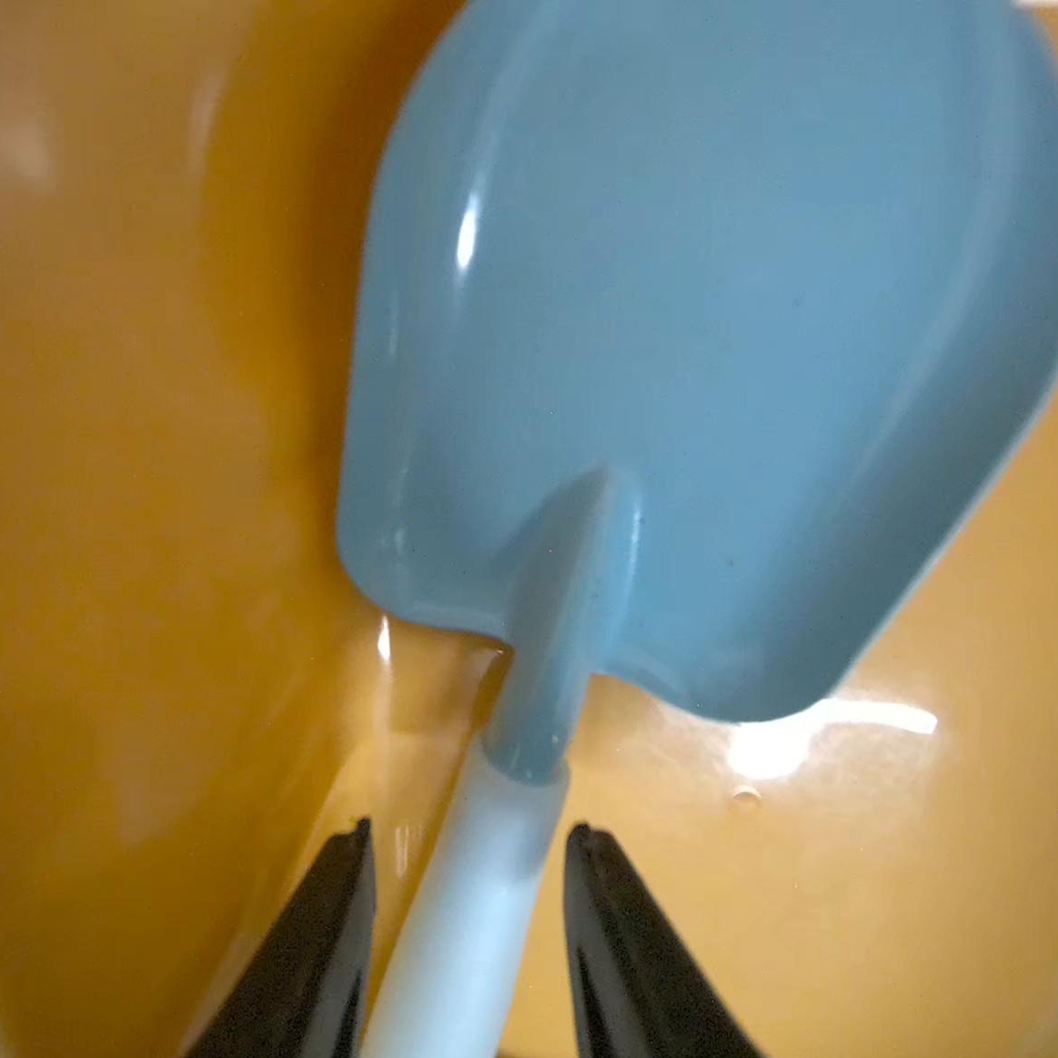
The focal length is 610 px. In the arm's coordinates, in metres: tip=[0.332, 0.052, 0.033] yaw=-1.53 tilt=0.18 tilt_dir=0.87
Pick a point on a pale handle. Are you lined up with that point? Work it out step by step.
Pale handle: pixel (445, 998)
Where the gripper would land: (465, 822)
Error right in the image ≈ -0.002 m
Error up in the image ≈ -0.021 m
Image right, in the arm's axes = (cos(yaw), sin(yaw)) = (cos(-1.53), sin(-1.53)) = (0.041, -0.999)
Image up, in the arm's axes = (-sin(yaw), cos(yaw)) = (0.999, 0.041)
Move = error right * image right + error up * image up = -0.002 * (0.041, -0.999) + (-0.021) * (0.999, 0.041) = (-0.021, 0.001) m
Target = tip + move = (0.332, 0.052) + (-0.021, 0.001) = (0.311, 0.053) m
Length of the move = sqrt((-0.021)^2 + 0.001^2) = 0.021 m
Lined up (within 0.02 m)? 0.021 >= 0.02, so no
